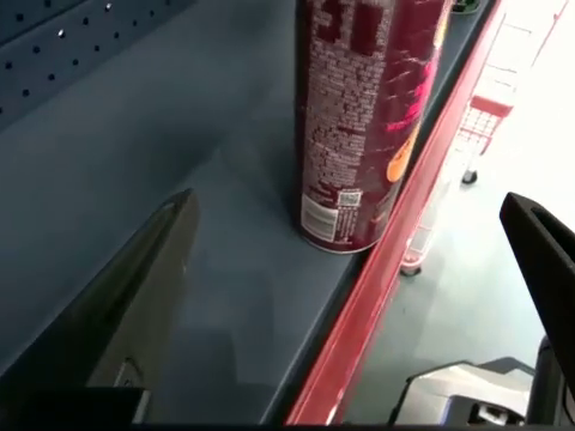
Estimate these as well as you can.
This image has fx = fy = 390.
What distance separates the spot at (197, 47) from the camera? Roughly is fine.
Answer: Around 41 cm
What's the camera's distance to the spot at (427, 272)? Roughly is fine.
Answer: Around 128 cm
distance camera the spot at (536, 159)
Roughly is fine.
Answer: Around 153 cm
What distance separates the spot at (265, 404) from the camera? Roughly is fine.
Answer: Around 20 cm
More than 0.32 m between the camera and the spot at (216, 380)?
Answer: Nope
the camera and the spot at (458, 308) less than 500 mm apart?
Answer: Nope
